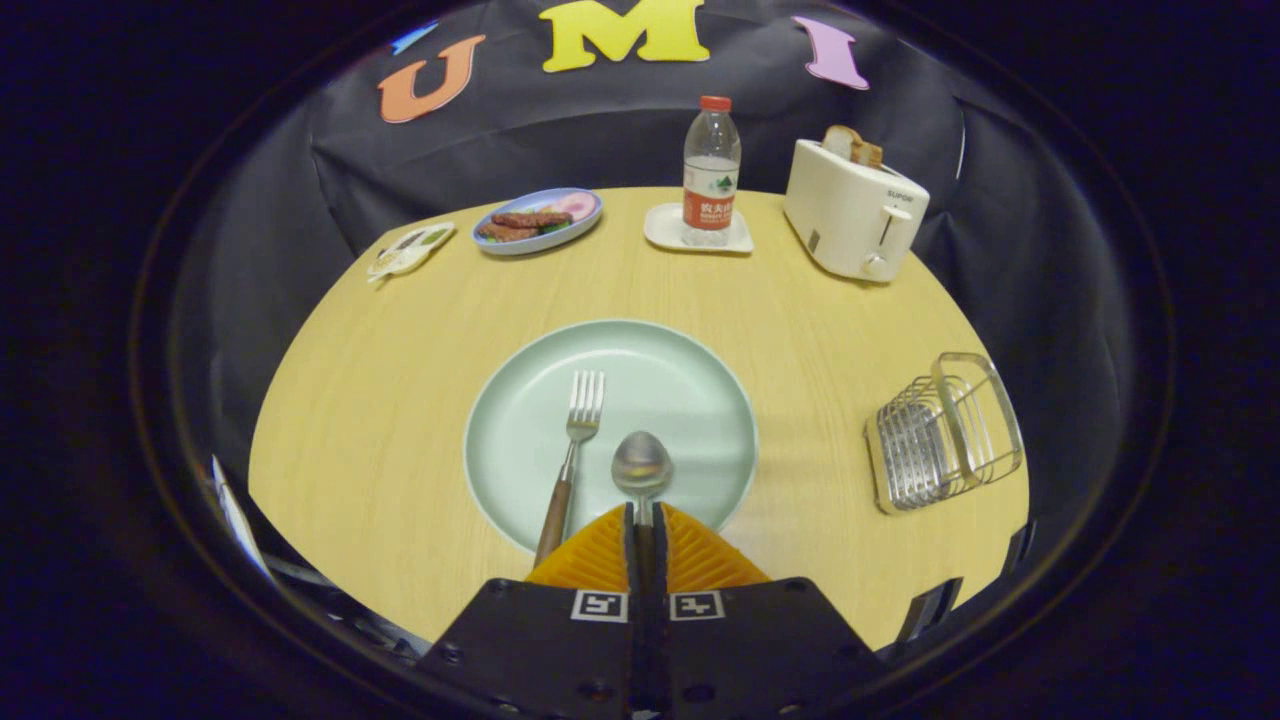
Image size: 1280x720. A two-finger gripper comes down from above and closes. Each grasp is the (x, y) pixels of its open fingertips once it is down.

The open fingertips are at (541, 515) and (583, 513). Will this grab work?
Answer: Yes

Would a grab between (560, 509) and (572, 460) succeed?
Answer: No

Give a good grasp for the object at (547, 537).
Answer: [[544, 491], [589, 497]]

